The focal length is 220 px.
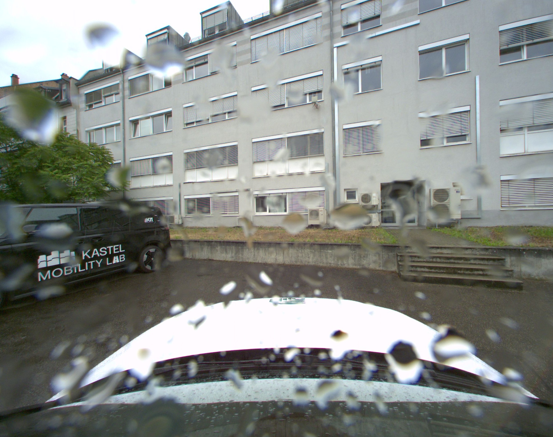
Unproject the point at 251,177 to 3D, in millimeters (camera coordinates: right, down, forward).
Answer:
(-1485, -2436, 13047)

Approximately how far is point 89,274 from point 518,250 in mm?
9129

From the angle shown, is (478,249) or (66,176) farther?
(66,176)

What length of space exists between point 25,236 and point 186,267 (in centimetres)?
365

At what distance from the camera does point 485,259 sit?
4515 millimetres

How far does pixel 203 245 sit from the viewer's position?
765 centimetres

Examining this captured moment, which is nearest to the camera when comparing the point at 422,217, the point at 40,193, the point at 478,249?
the point at 478,249

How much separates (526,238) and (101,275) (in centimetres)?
1058

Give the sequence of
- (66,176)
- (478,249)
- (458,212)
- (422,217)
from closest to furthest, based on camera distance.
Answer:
(478,249)
(458,212)
(422,217)
(66,176)

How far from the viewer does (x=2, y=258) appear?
3.72 m

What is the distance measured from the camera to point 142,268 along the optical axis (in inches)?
241

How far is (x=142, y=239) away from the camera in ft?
19.6

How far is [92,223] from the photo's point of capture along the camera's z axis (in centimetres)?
481

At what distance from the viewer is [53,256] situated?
4.32 meters

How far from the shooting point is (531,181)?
8.39 m

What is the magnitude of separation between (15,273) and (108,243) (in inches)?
59.8

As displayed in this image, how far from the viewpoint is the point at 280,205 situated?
12813mm

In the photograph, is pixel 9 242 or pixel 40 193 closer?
pixel 9 242

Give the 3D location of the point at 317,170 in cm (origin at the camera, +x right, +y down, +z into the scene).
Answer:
(227, -258, 1172)

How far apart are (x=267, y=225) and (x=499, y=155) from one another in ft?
36.2

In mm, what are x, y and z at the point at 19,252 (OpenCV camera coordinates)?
(-4570, 596, 4066)

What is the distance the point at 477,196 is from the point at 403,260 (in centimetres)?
707

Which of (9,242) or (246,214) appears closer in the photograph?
(9,242)
